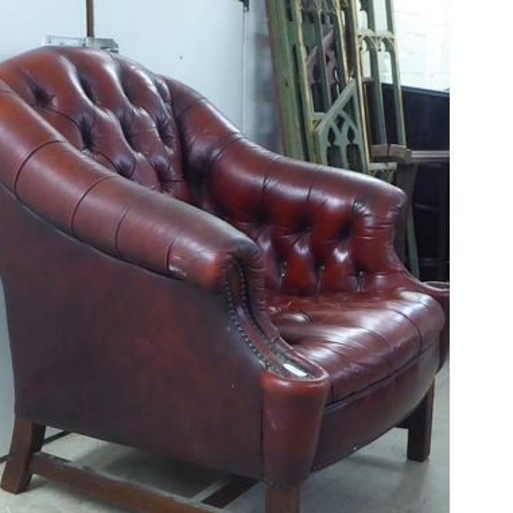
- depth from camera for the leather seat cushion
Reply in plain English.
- The z-distance from the camera to the leather seat cushion is 2.4m.
